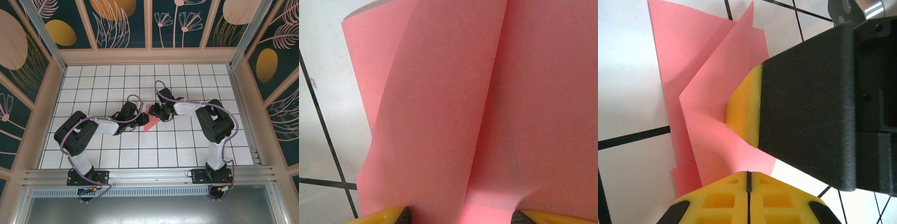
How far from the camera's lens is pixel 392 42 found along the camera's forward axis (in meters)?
0.087

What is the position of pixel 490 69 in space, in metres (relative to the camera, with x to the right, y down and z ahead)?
(0.011, -0.011, 0.069)

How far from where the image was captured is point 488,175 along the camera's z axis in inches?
3.15

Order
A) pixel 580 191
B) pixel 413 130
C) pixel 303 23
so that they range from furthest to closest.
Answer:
1. pixel 303 23
2. pixel 413 130
3. pixel 580 191

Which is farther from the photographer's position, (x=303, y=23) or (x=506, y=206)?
(x=303, y=23)

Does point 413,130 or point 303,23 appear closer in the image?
point 413,130

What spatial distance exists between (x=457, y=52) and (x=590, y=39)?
0.032 metres

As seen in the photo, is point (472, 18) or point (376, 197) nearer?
point (472, 18)

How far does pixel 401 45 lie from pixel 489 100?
0.032 metres

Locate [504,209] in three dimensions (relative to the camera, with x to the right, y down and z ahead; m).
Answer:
(0.017, 0.030, 0.081)

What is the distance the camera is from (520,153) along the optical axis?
72 millimetres

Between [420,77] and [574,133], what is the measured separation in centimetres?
4.5

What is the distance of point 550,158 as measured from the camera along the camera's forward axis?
0.222 feet

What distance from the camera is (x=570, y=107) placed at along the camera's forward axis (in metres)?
0.062

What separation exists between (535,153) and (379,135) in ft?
0.181

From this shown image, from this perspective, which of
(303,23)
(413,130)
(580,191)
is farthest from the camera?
(303,23)

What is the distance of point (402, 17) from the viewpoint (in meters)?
0.083

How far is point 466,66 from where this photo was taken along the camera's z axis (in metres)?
0.072

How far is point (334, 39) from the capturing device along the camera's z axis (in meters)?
0.105

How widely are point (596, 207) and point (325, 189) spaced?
13.4 cm

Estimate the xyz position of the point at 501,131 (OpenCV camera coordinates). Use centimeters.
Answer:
(1.5, 0.5, 7.3)

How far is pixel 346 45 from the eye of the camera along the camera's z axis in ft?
0.334
